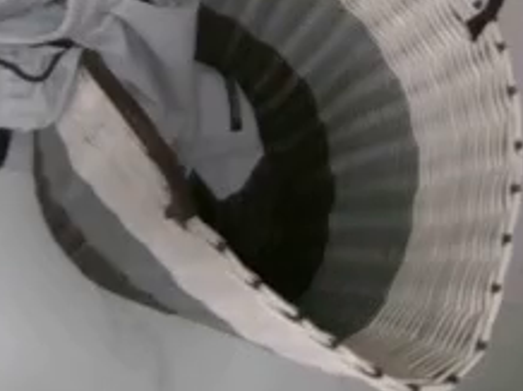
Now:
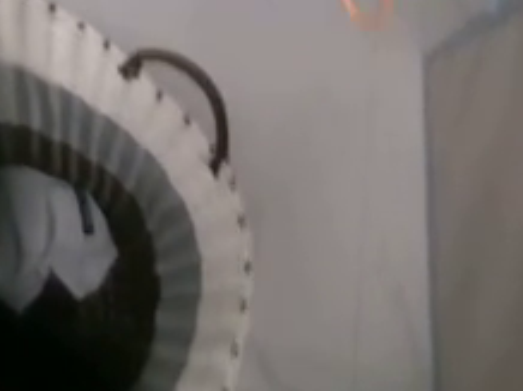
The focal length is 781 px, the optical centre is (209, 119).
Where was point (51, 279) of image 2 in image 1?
[193, 173]
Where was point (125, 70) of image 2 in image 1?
out of view
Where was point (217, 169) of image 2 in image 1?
[480, 29]
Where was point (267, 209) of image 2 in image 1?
hidden
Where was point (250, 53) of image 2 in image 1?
out of view
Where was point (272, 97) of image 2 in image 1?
hidden
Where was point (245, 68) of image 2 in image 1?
out of view
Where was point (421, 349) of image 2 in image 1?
out of view
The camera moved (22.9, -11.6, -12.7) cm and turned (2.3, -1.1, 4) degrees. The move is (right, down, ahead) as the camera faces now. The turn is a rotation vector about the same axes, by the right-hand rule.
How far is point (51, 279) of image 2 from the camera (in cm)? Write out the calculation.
Match in image 1: (193, 173)
Lens distortion: small
Without the rotation = (193, 173) rotated by (-2.3, 1.1, -4) degrees = (213, 205)
Parallax in x = 213 - 51 = 162 px
Pixels from centre = 213 - 209 = 4 px
Depth = (focal length * move right - pixels from centre * move ahead) / parallax = (781 * 22.9 - 4 * (-12.7)) / 162 = (17884.9 - (-50.8)) / 162 = 17935.7 / 162 = 110.7 cm
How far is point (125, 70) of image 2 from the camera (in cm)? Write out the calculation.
Match in image 1: out of view, so can't triangulate
Depth by eye ≈ 78.5 cm
